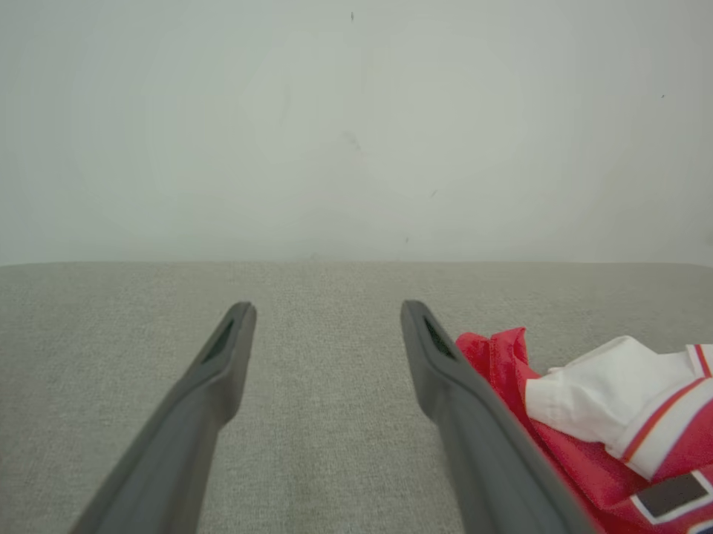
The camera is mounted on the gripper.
- Of the two, the garment @ 660,415 and the spot at 316,292, which one is farther back?
- My answer is the spot at 316,292.
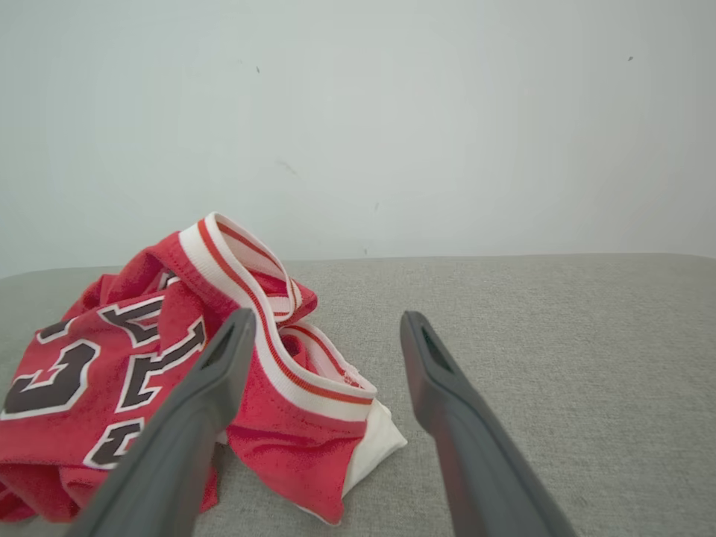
- Of the two, the garment @ 154,374 and the spot at 217,353, which one is farther back?
- My answer is the garment @ 154,374.
